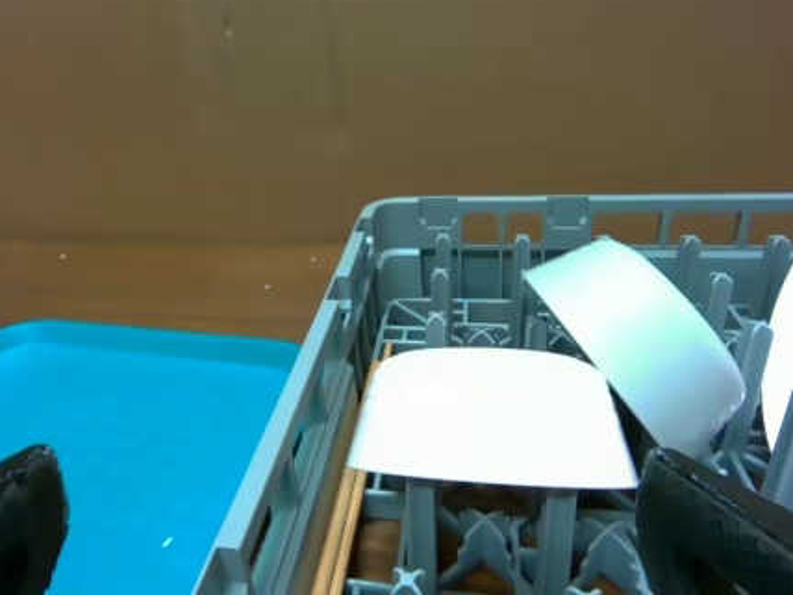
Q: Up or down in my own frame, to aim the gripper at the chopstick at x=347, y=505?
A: down
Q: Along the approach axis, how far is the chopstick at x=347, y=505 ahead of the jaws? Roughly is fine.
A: 16 cm
